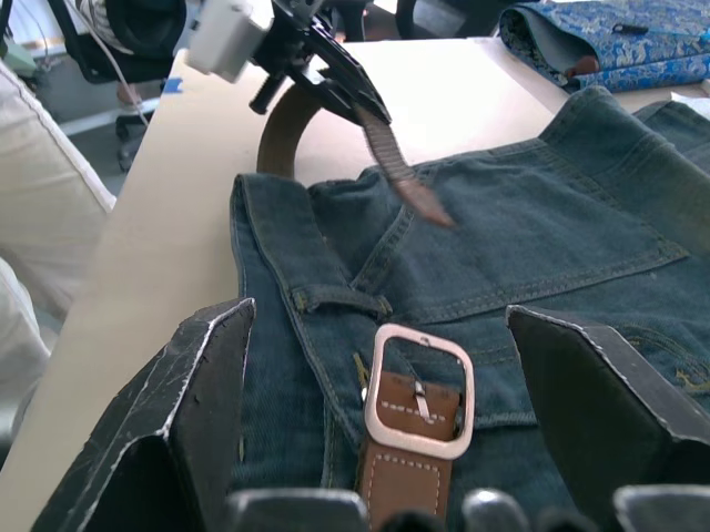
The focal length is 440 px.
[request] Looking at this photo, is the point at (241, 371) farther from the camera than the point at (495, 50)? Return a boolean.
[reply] false
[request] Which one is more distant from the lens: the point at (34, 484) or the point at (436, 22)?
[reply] It's the point at (436, 22).
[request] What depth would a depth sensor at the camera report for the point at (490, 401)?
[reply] Roughly 18.1cm.
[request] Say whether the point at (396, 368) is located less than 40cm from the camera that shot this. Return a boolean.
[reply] true
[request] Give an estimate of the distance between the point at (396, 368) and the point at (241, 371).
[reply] Just about 9.4cm.
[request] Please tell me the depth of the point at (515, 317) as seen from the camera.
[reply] 10.5cm from the camera.
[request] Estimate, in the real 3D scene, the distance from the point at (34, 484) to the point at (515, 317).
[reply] Somewhere around 18.7cm.
